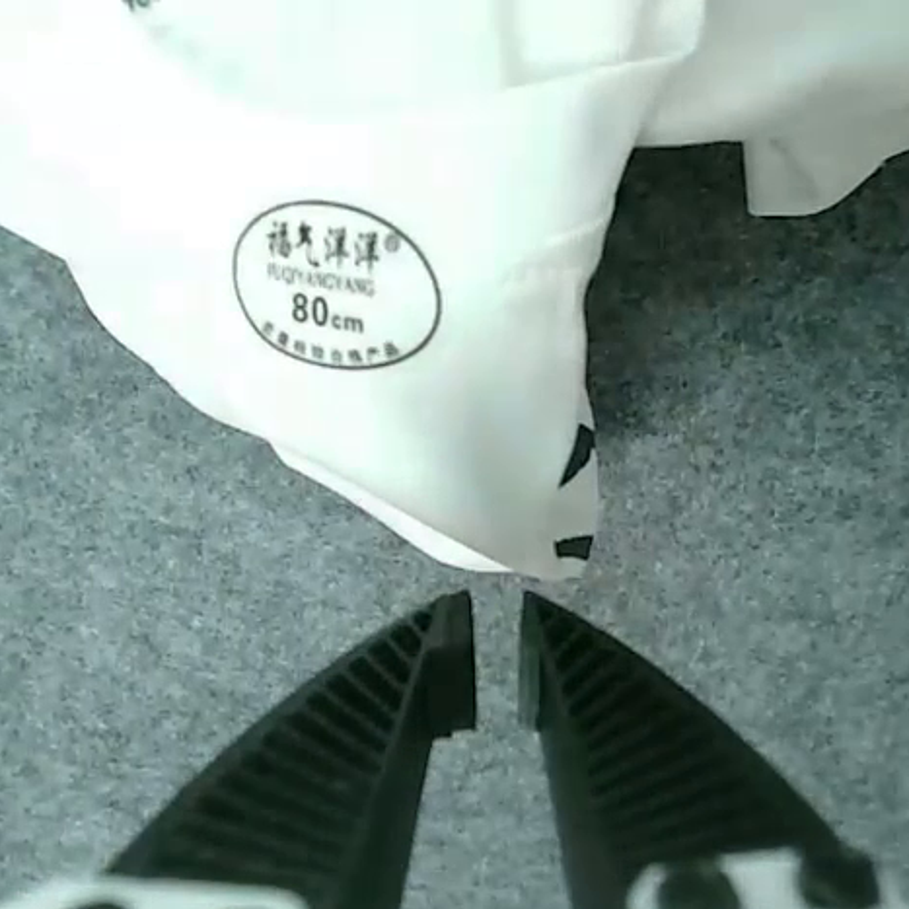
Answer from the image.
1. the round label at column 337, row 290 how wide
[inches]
0.8 inches
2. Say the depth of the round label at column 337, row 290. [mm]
115 millimeters
